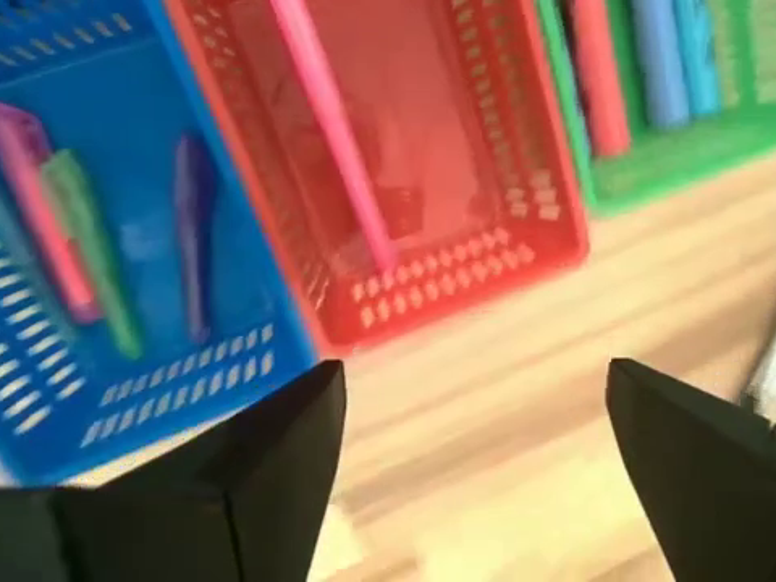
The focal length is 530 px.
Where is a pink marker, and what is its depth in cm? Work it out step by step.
Location: (21, 147)
Endpoints: (4, 104), (92, 323)
Apparent size = √((92 - 4)² + (323 - 104)²) = 236 px
Actual size ≈ 8.6 cm
Distance = focal length · actual size / apparent size = 530 · 8.6 / 236 = 19.3 cm
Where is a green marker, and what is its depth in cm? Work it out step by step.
Location: (62, 170)
Endpoints: (56, 154), (135, 357)
Apparent size = √((135 - 56)² + (357 - 154)²) = 218 px
Actual size ≈ 8.5 cm
Distance = focal length · actual size / apparent size = 530 · 8.5 / 218 = 20.7 cm
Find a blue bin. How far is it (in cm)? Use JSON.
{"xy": [65, 404], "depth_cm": 20.4}
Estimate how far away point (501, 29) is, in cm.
19.3
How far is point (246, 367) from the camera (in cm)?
20.6
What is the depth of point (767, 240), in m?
0.297
